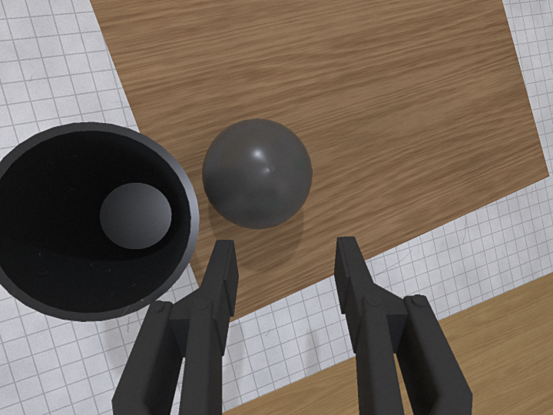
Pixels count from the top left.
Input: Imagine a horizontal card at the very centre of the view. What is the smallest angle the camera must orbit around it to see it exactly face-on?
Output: 16 deg
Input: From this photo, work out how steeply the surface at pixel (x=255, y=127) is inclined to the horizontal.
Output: 48 deg
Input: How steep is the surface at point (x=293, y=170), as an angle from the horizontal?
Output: 23 deg
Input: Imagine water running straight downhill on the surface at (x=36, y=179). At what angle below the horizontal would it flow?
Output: 84 deg
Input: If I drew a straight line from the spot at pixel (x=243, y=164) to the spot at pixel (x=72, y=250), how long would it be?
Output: 91 millimetres
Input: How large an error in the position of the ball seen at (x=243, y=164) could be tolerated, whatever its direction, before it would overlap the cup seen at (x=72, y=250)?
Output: 15 millimetres
